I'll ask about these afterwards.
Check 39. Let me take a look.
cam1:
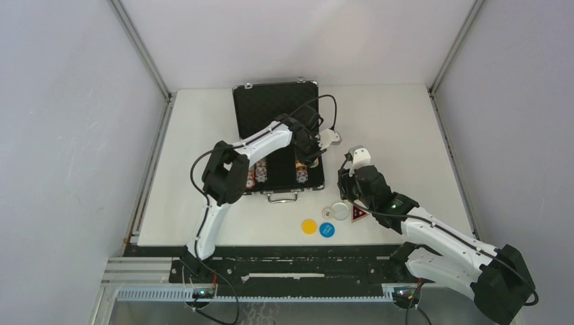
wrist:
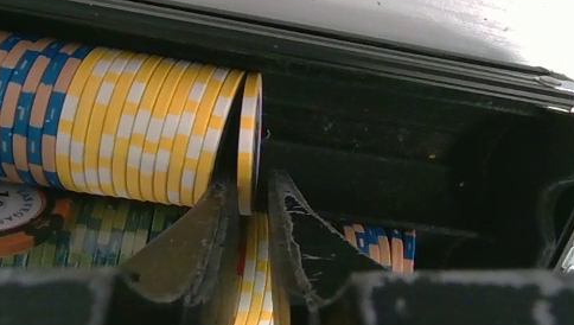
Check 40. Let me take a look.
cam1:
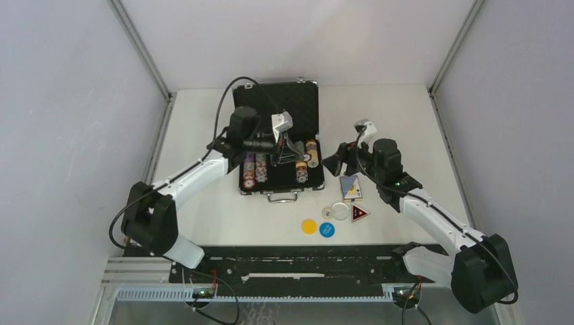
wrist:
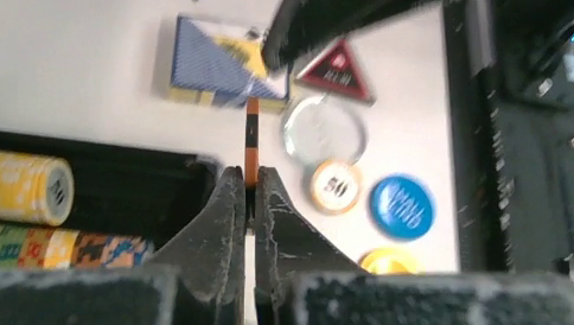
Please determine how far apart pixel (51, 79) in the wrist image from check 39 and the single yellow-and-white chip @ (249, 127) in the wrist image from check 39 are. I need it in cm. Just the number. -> 4.9
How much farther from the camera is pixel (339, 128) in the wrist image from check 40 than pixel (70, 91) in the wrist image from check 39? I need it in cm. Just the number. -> 29.0
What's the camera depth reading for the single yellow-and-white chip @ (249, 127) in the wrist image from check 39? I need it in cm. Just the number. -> 13.0
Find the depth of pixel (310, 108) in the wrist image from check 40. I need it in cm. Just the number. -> 40.4
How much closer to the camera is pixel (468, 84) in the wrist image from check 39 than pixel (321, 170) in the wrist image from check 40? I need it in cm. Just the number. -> 24.6
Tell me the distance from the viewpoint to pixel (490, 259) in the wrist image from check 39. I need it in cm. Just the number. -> 17.0
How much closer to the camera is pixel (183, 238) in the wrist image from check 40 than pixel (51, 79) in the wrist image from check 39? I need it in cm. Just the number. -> 2.4
